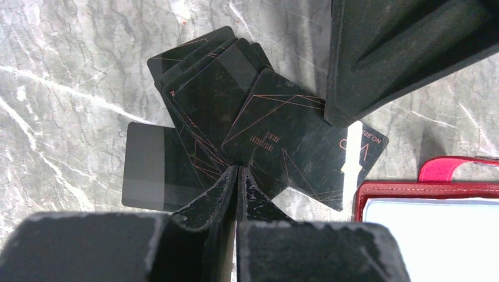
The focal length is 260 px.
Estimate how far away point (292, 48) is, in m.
0.151
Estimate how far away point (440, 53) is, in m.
0.097
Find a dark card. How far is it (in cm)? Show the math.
Pixel: (283, 140)
Opposite edges: (242, 108), (364, 178)
Span in pixels = √((364 - 242)² + (178 - 108)²) = 141 px
Physical span ≈ 8.6 cm
Depth = focal length · physical span / span in pixels = 260 · 8.6 / 141 = 15.9 cm
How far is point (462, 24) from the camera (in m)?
0.089
